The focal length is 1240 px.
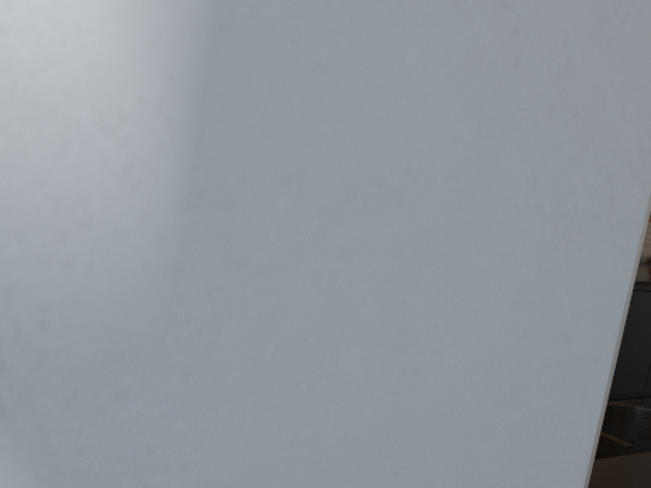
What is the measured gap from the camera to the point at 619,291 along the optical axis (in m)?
0.28

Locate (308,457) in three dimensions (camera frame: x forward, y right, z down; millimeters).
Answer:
(223, -3, 39)

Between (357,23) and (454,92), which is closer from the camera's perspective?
(357,23)

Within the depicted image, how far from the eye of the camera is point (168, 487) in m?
0.20

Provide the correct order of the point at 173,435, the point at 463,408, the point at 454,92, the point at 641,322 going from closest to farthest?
the point at 173,435 → the point at 454,92 → the point at 463,408 → the point at 641,322

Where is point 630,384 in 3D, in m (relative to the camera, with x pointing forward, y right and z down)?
(4.48, 1.11, 0.51)

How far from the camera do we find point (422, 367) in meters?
0.24

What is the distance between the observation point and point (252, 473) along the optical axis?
0.70ft

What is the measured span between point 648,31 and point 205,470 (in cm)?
14

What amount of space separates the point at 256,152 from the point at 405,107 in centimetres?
3

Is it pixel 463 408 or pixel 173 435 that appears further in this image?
pixel 463 408

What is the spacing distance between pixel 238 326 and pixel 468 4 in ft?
0.24

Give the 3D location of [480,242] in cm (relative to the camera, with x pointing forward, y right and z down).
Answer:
(24, 3, 0)

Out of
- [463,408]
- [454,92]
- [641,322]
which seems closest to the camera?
[454,92]

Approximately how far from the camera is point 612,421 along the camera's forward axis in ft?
10.5

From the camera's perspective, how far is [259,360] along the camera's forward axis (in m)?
0.21

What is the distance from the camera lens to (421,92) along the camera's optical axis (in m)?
0.22

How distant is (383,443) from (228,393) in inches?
1.7

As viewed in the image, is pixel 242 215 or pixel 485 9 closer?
pixel 242 215

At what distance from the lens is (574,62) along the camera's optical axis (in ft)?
0.83

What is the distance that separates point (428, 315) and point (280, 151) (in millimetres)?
52

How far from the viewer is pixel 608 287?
0.28 metres
